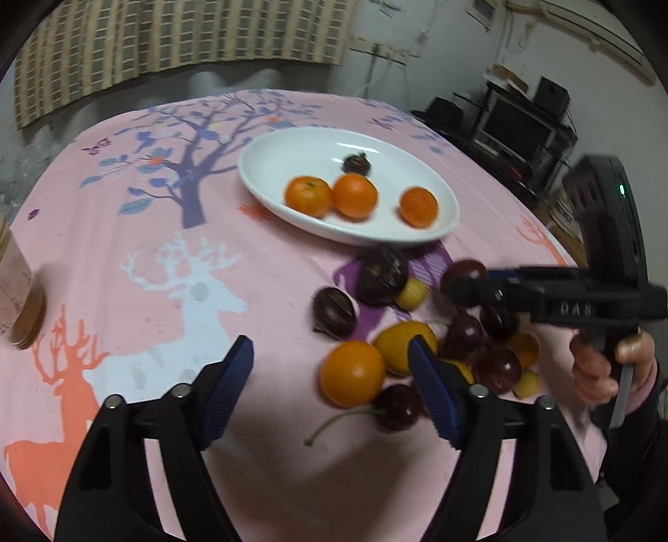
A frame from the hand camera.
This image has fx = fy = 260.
What distance separates point 444,349 from the camera in millimeters? Just the number.
Answer:
148
What distance separates point 153,172 from the camera in millimeters? Just the number.
Answer:
255
What distance separates point 396,272 from the camera in millimeters? Just the number.
Answer:
175
What distance separates point 405,106 from the camera in millimeters? Just the number.
Answer:
1138
What distance separates point 128,148 from the camera in millimeters? Just the number.
Answer:
282
